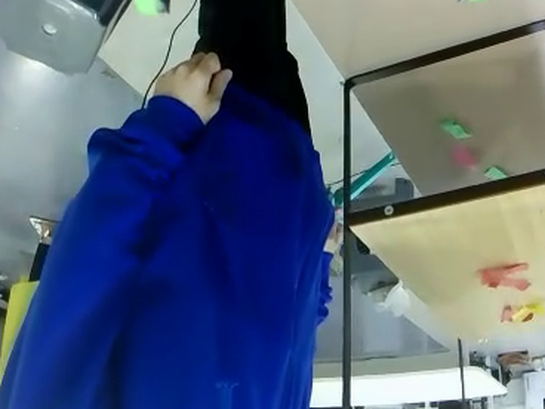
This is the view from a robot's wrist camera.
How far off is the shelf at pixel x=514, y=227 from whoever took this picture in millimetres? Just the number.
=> 412
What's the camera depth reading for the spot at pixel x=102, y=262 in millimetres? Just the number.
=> 523
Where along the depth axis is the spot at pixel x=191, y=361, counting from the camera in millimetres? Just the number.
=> 511
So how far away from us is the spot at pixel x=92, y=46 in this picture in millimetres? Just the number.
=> 1129
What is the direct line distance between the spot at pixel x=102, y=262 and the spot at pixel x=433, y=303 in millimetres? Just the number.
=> 361
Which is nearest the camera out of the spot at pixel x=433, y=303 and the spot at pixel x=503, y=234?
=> spot at pixel x=503, y=234
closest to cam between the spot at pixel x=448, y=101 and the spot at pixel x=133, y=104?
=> spot at pixel x=448, y=101
